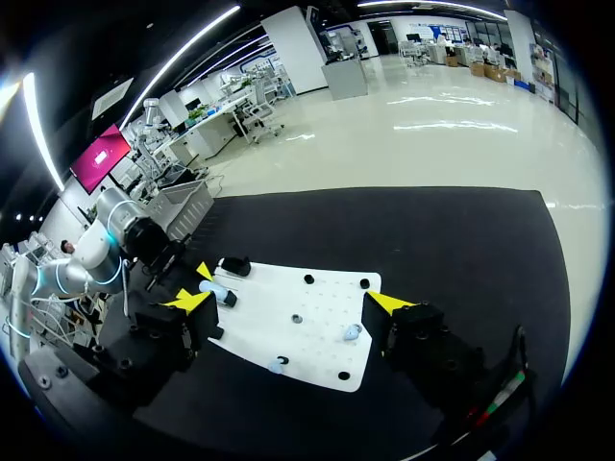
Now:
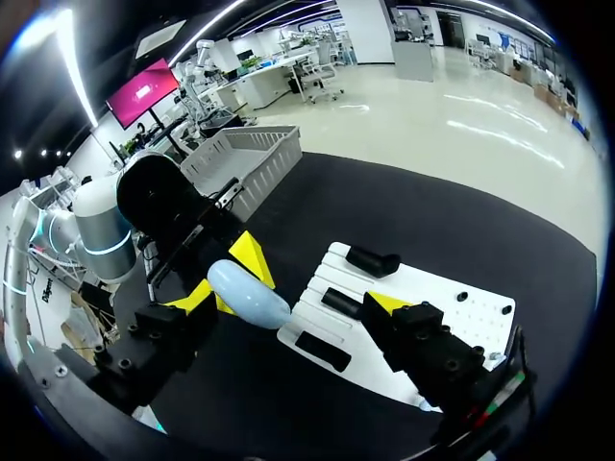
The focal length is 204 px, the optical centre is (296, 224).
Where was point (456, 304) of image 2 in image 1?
[305, 287]
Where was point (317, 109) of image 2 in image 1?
[263, 148]
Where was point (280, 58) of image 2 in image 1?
[223, 103]
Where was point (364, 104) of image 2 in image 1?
[303, 134]
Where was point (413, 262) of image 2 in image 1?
[272, 261]
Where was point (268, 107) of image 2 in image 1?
[218, 154]
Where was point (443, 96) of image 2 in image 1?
[378, 106]
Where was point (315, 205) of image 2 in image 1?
[215, 236]
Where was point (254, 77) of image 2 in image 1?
[200, 128]
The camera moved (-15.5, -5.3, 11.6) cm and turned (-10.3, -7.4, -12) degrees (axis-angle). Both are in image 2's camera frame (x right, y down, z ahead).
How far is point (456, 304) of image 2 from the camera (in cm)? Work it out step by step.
Same point in image 1: (305, 287)
Lens distortion: too large to triangulate
Depth ≈ 17.1 cm
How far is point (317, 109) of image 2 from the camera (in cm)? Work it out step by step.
Same point in image 1: (263, 148)
Lens distortion: too large to triangulate
Depth ≈ 243.4 cm
